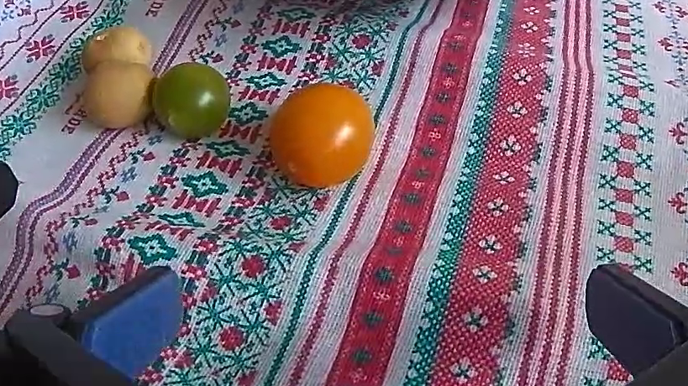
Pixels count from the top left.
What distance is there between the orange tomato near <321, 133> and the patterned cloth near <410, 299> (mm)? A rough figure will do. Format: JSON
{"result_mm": 56}
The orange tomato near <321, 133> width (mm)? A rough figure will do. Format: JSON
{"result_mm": 33}
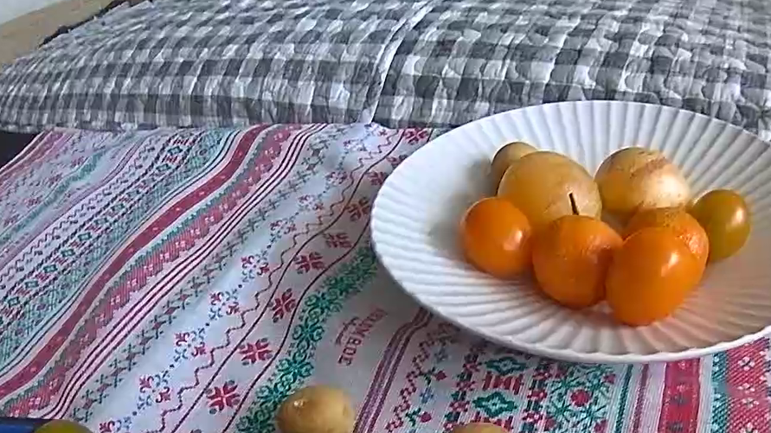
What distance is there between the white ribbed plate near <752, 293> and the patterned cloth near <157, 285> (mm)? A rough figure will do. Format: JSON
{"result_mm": 289}
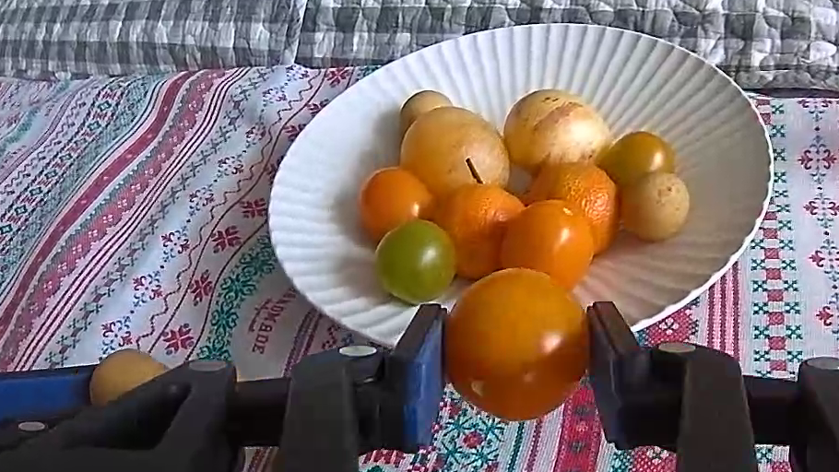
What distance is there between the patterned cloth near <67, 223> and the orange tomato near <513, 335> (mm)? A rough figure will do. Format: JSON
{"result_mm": 330}
